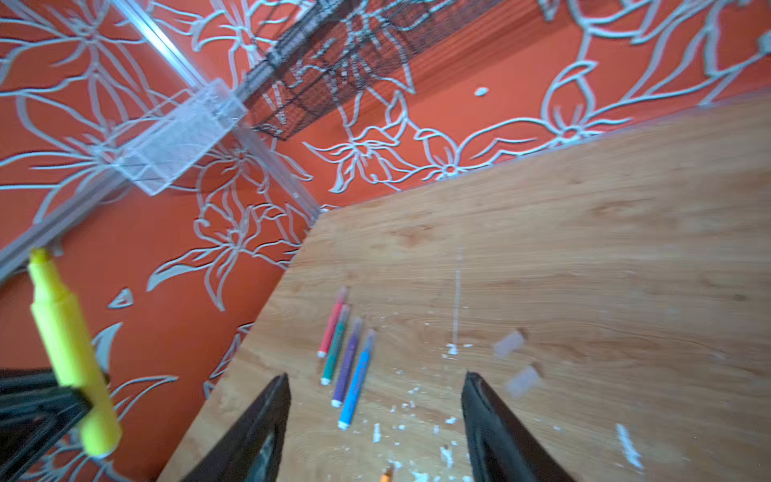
Work out how far the gripper fingertips are from the blue pen at pixel column 351, row 399. (Unit: mm) Just the number.
Answer:
344
Work out how far left or right the purple pen at pixel column 346, row 365 is from the claw. (Unit: mm) Just the number. Positive means right.
Answer:
-45
How far ahead of the fingertips is the purple pen at pixel column 346, row 365, measured along the gripper's pointing direction? (Unit: mm) Just the number.
Answer:
237
